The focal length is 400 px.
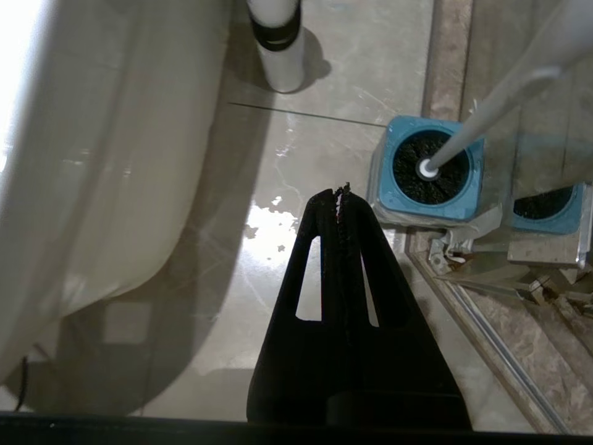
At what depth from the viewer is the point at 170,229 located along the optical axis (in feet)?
1.86

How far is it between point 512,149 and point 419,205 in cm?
10.2

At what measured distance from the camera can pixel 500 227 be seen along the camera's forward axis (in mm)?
365

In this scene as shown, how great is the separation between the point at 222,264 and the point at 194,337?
113 millimetres

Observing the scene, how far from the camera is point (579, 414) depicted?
1.680ft

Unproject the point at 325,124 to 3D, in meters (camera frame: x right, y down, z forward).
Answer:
(0.044, -0.148, 0.604)

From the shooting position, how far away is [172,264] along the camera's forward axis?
590mm

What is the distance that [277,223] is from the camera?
58.9 cm

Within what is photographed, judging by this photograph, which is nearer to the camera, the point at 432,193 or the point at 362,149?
the point at 432,193

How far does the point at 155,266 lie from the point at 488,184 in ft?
1.46

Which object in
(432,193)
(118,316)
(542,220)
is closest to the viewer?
(542,220)

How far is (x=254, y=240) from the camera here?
587 millimetres

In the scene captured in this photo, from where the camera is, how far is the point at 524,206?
0.32 m

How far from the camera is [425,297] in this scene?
1.850 ft

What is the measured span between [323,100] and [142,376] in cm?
49.1

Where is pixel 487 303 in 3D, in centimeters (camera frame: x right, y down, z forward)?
(25.9, 11.0, 53.6)

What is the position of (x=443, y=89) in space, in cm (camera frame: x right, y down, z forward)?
(20.7, -18.7, 55.8)

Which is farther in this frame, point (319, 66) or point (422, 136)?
point (319, 66)

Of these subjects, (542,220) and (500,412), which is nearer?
(542,220)

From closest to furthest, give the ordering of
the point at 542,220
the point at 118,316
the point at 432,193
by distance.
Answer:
the point at 542,220
the point at 432,193
the point at 118,316

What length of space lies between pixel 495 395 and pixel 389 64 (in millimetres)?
505

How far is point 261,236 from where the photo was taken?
0.59m

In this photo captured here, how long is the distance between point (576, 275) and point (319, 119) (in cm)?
42.4
